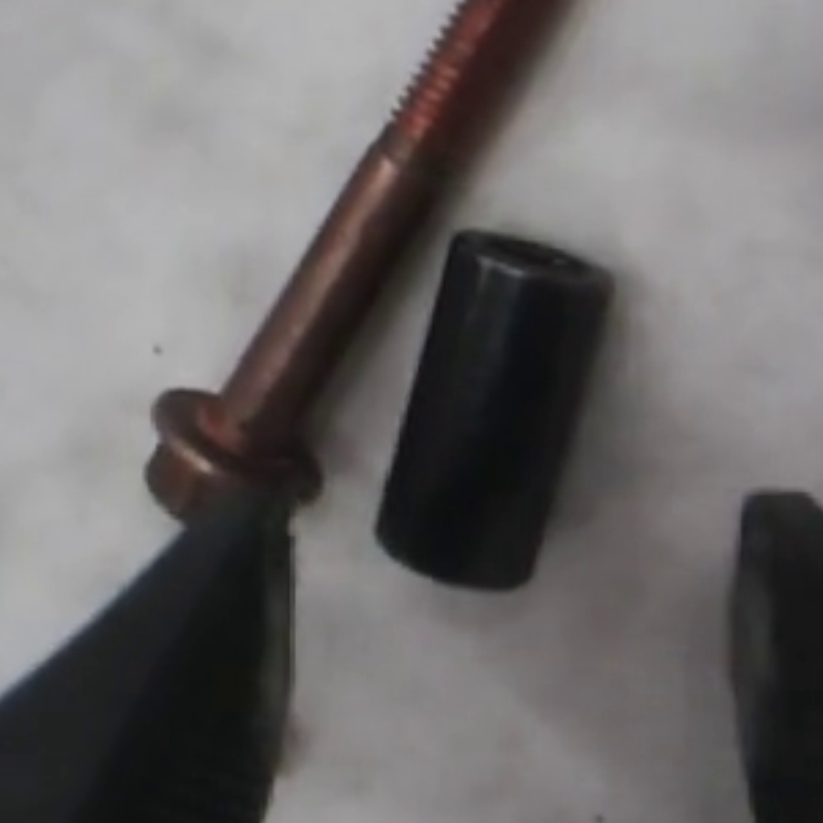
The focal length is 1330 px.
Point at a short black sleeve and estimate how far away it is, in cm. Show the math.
Location: (496, 406)
Opposite edges: (447, 584), (539, 244)
Apparent size = √((539 - 447)² + (584 - 244)²) = 352 px
Physical size ≈ 3.6 cm
Depth = focal length × physical size / apparent size = 1330 × 3.6 / 352 = 13.6 cm
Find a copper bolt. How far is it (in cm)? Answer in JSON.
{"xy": [370, 233], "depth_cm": 14.2}
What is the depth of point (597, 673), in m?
0.150
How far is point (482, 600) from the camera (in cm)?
15.2
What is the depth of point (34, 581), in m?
0.165
